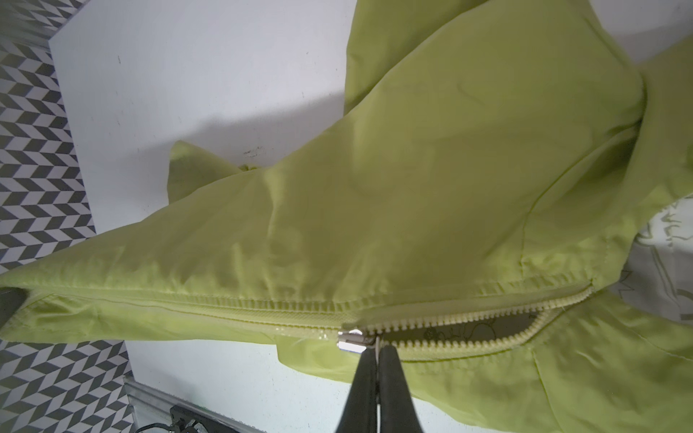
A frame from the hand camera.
**am I lined up on the silver zipper slider located at 350,340 to within 3cm**
yes

**Give me the range from the camera to the silver zipper slider located at 350,340. Tell me briefly.**
Close to 12.1cm.

